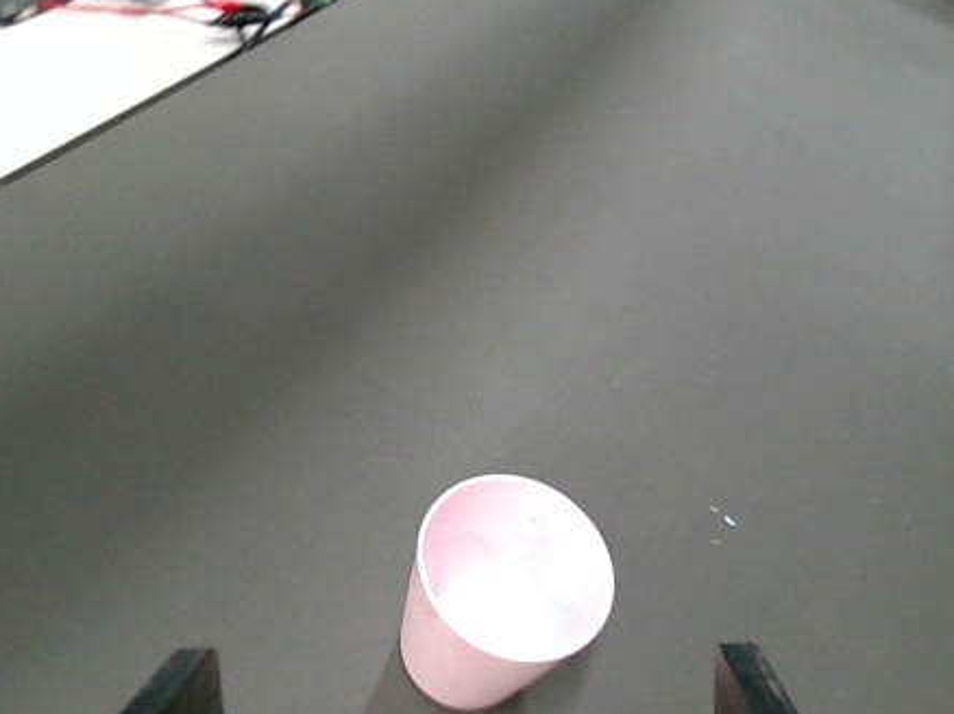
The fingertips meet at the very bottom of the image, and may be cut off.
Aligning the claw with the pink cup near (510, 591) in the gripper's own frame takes 4 millimetres to the right and 47 millimetres down.
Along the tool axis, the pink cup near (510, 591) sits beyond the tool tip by 204 millimetres.
